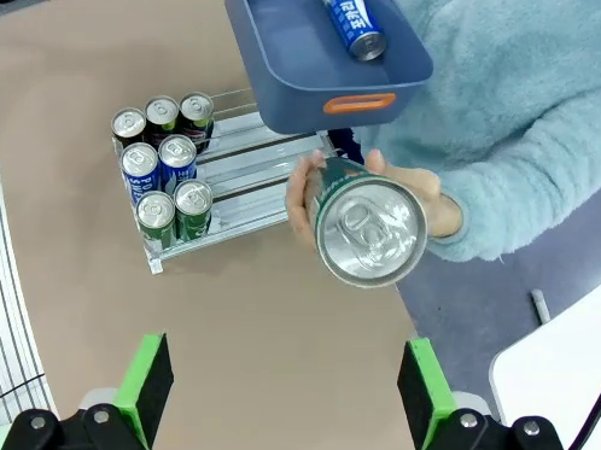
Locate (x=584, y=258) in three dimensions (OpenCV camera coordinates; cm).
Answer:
(158.9, 18.4, 206.5)

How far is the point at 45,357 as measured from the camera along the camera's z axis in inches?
22.17

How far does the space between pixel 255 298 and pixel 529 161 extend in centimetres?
45.0

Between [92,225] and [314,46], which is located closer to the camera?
[314,46]

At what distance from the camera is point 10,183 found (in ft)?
2.08

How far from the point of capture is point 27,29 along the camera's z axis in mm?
738

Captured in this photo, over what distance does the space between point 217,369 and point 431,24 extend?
60.5 cm

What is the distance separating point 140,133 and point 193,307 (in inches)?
10.80

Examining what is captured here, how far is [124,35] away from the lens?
2.578 ft

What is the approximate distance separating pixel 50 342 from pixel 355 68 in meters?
0.60

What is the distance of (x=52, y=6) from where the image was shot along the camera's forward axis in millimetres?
771

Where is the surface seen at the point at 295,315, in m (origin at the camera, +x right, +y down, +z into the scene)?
(-0.008, 0.144, 0.682)

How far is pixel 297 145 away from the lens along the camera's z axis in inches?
30.81

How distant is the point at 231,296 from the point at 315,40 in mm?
400

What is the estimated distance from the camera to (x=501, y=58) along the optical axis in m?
0.51

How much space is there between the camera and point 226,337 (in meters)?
0.65

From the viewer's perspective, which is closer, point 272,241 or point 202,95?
point 202,95

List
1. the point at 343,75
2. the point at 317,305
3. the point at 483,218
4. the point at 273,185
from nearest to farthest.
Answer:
the point at 483,218 → the point at 343,75 → the point at 317,305 → the point at 273,185

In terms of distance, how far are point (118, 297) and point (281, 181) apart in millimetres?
335

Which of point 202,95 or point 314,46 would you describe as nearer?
point 314,46

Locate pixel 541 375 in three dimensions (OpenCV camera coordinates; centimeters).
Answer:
(49.5, 30.4, 75.8)

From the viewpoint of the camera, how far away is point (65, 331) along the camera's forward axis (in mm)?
586

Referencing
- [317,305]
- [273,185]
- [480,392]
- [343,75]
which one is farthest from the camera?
[480,392]
